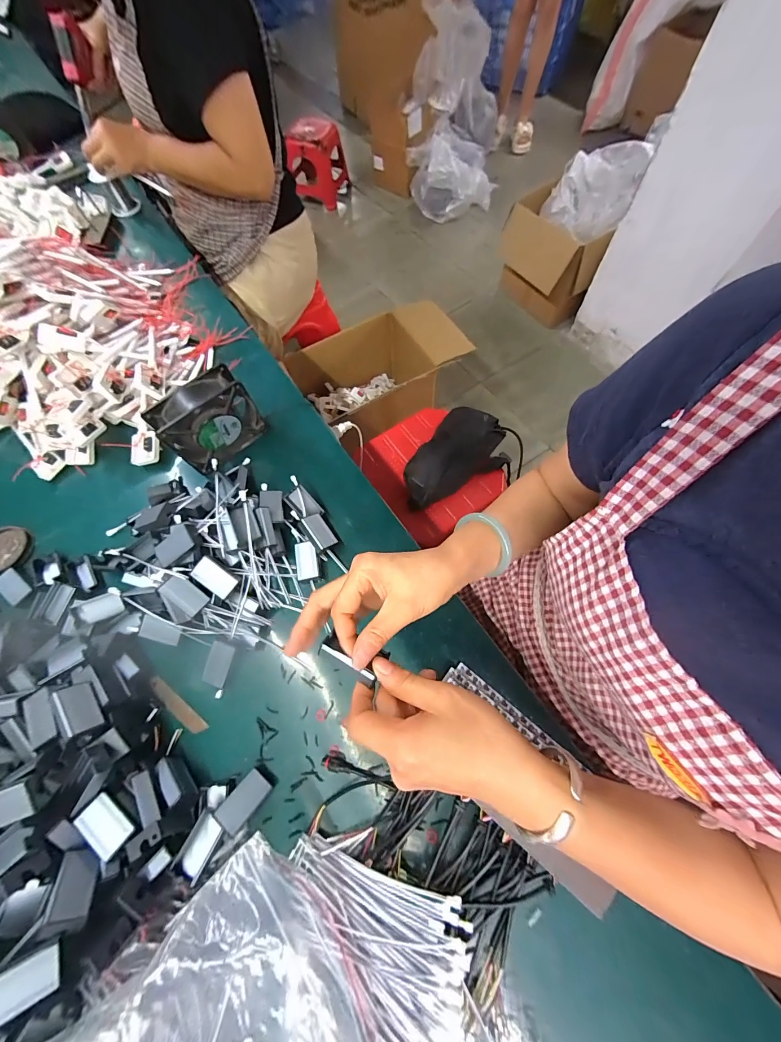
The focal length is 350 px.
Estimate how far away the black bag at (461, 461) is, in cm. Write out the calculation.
Endpoints: (403, 473), (509, 472)
Physical span ≈ 22.7 cm
Span in the image = √((509 − 403)² + (473 − 472)²) = 106 px
Depth = focal length × physical span ÷ span in the image = 350 × 22.7 ÷ 106 = 75.0 cm
